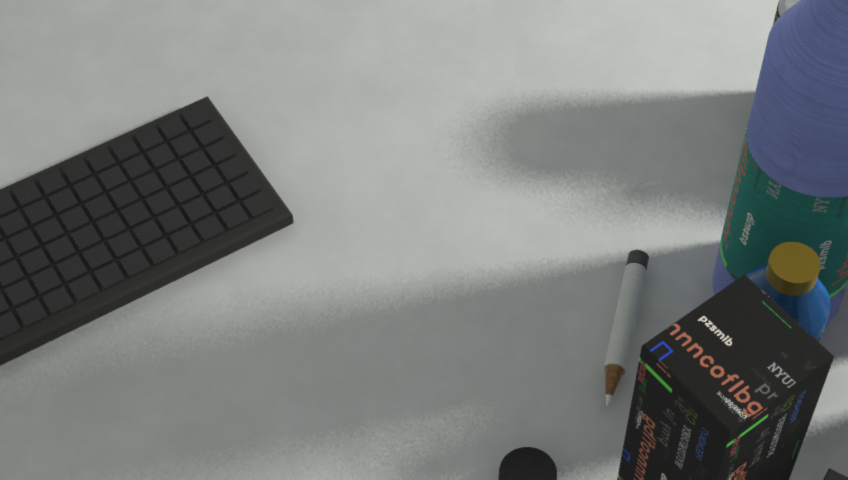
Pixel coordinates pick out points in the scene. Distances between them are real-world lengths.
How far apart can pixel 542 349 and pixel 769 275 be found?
0.18 meters

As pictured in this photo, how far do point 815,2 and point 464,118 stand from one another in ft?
1.19

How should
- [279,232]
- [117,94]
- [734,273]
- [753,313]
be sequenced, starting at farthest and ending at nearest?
[117,94] > [279,232] > [734,273] > [753,313]

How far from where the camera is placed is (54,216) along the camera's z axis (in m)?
1.12

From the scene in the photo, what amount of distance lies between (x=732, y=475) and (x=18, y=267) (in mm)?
515

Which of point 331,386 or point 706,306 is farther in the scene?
point 331,386

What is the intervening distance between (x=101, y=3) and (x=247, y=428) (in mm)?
407

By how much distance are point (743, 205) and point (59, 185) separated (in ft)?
1.56

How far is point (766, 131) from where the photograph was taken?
936 mm

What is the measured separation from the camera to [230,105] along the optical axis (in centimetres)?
119.8

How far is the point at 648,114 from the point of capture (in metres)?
1.19

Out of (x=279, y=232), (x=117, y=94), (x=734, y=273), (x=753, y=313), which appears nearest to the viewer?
(x=753, y=313)

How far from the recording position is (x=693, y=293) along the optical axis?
1.09 m

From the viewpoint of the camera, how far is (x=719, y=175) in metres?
1.15

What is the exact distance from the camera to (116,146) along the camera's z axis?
1153 mm

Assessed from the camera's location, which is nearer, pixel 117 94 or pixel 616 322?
pixel 616 322

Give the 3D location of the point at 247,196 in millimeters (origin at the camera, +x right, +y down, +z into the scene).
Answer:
(-124, -31, 1127)

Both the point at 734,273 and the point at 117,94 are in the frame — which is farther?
the point at 117,94

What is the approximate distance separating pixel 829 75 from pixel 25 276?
548 millimetres

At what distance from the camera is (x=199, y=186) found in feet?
3.72

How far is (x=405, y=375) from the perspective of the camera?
1.06 m

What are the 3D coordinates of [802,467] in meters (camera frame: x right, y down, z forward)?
(0.239, 0.144, 1.014)

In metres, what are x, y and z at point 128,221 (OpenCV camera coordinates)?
(-0.205, -0.013, 1.113)
